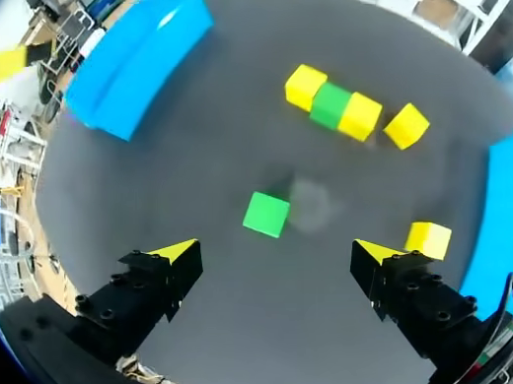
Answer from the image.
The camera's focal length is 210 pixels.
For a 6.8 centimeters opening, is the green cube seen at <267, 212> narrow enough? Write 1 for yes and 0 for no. 1
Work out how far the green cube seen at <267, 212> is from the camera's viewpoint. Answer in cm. 15.8 centimeters from the camera.
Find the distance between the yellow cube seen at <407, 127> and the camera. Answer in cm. The yellow cube seen at <407, 127> sits about 16.6 centimeters away.
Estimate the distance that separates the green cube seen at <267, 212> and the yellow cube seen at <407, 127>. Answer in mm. It's about 146 millimeters.
